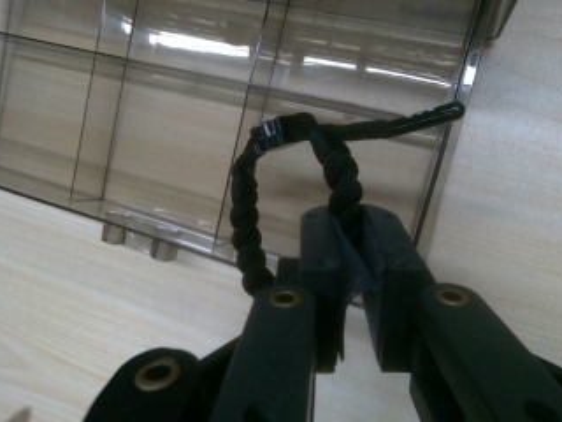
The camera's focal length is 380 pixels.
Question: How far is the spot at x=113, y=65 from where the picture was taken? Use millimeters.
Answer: 186

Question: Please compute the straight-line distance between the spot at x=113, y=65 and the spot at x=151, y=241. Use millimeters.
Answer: 89

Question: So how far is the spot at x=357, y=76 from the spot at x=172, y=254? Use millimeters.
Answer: 104

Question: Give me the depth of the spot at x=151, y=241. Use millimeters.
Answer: 161

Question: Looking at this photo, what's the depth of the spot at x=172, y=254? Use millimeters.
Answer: 161

